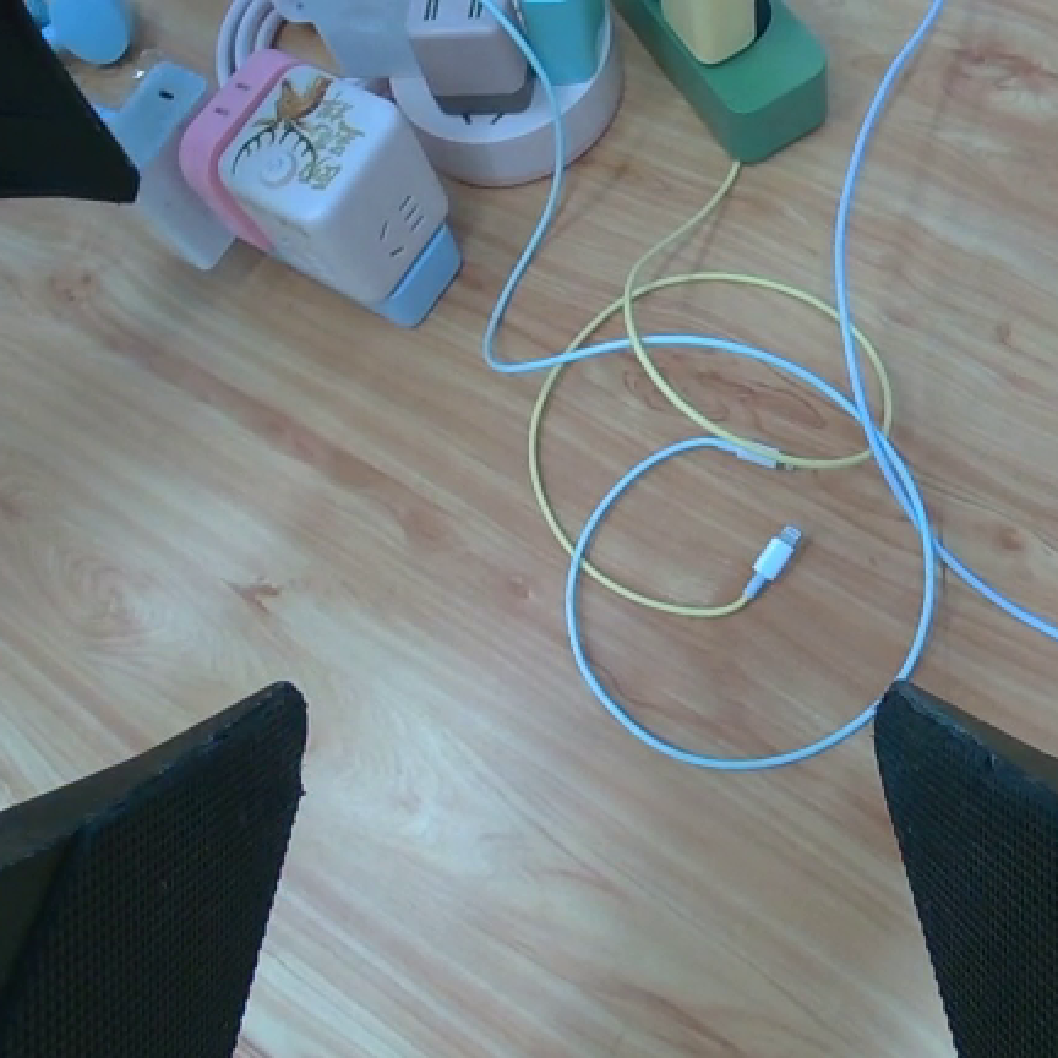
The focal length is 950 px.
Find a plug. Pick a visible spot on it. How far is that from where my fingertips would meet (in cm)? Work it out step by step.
Where the fingertips would meet: pixel (592, 713), depth ≈ 14.9 cm
Plug: pixel (471, 62), depth ≈ 37.1 cm
Ahead = object depth - fingertip depth = 37.1 - 14.9 = 22.2 cm
Right of the fingertips ≈ -4.9 cm
Down from the fingertips ≈ -22.6 cm
Distance = √(ahead² + right² + down²) = √(22.2² + (-4.9)² + (-22.6)²) = 32.1 cm
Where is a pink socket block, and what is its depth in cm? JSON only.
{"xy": [231, 108], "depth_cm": 35.0}
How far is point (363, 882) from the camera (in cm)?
34.9
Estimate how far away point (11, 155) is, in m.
0.297
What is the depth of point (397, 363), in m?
0.407
